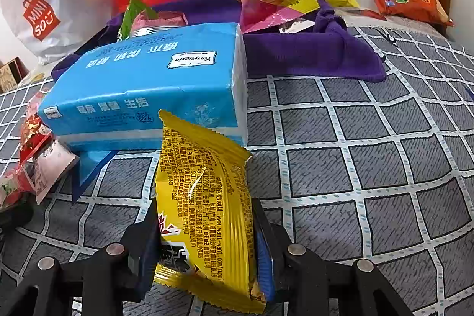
What's the actual width across the yellow snack packet at (204, 209) in centimeters? Answer: 3.7 cm.
Give the 3D distance separating the green packet at (136, 5) and the purple cloth at (323, 50). (Unit: centimeters) Answer: 23.1 cm.
the depth at the yellow snack packet at (204, 209) in centimeters? Answer: 8.5 cm.
